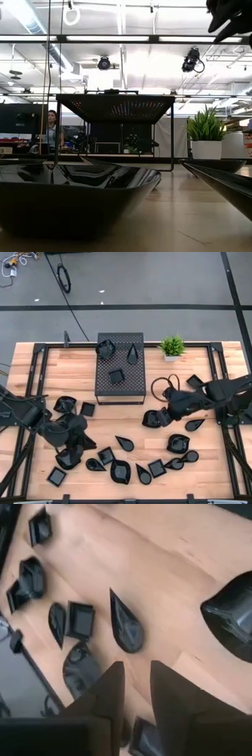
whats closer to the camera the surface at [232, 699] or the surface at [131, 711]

Looking at the surface at [232, 699] and the surface at [131, 711], what sits nearer the lens is the surface at [232, 699].

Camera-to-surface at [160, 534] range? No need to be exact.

The image puts the surface at [160, 534] at a depth of 0.31 meters.

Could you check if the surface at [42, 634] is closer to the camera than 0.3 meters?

no

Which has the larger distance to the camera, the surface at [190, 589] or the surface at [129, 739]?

Given the surface at [190, 589] and the surface at [129, 739], the farther one from the lens is the surface at [129, 739].

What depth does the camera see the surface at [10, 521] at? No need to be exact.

The depth of the surface at [10, 521] is 0.52 meters.

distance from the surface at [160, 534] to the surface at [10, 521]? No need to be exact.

The 3D distance between the surface at [160, 534] and the surface at [10, 521] comes to 0.40 meters.

